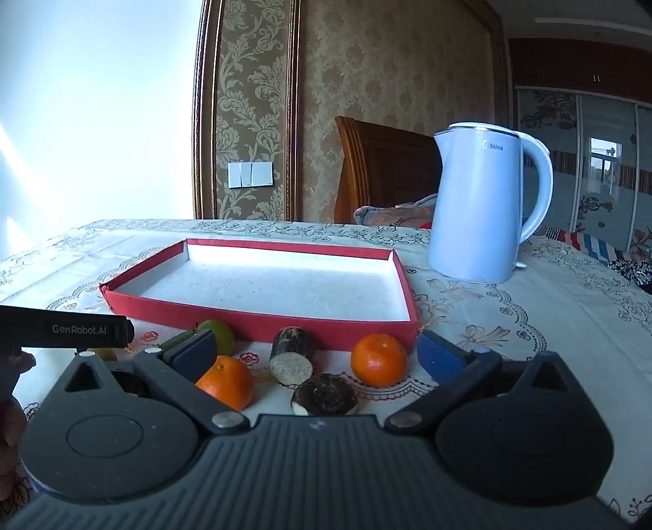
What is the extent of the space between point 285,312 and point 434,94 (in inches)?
75.33

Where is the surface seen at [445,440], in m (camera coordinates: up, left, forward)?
(-0.035, -0.025, 0.047)

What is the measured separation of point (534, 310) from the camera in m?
0.308

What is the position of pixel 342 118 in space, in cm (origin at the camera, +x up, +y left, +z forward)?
(62.5, -10.9, 125.7)

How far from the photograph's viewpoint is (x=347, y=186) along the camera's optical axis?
129.4 cm

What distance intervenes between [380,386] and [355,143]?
3.980 ft

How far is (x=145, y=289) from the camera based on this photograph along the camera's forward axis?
1.118 ft

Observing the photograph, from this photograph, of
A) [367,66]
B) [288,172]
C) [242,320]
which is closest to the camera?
[242,320]

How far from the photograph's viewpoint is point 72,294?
1.026 ft

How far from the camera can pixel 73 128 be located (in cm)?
69.1

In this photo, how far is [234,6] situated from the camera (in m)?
0.802

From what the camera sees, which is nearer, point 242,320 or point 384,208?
point 242,320

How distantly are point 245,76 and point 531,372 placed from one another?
1.150 meters

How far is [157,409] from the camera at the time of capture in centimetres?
5.4

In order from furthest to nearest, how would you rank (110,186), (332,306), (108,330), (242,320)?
1. (110,186)
2. (332,306)
3. (242,320)
4. (108,330)

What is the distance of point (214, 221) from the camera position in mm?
721

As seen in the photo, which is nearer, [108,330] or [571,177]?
[108,330]

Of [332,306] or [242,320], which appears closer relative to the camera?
[242,320]

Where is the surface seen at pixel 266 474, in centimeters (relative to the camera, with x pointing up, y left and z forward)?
(-3.6, 0.9, 4.1)

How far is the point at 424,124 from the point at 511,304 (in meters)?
1.647

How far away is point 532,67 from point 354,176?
3188 mm

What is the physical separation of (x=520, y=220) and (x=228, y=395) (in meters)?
0.455

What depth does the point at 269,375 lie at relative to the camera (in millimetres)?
221
